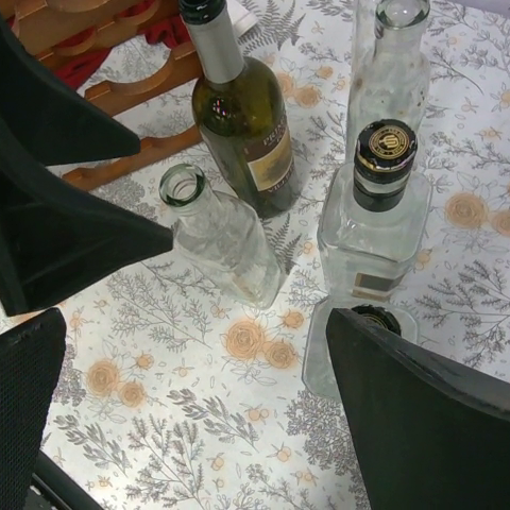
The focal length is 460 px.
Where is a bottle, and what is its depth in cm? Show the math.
Pixel: (238, 100)
Endpoints: (194, 114), (283, 98)
Apparent span = √((283 − 194)² + (114 − 98)²) = 90 px
True span ≈ 7.0 cm
Depth = focal length × true span ÷ apparent span = 460 × 7.0 ÷ 90 = 35.8 cm
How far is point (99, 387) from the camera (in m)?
0.53
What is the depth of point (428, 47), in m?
0.53
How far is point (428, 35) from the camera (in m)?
0.54
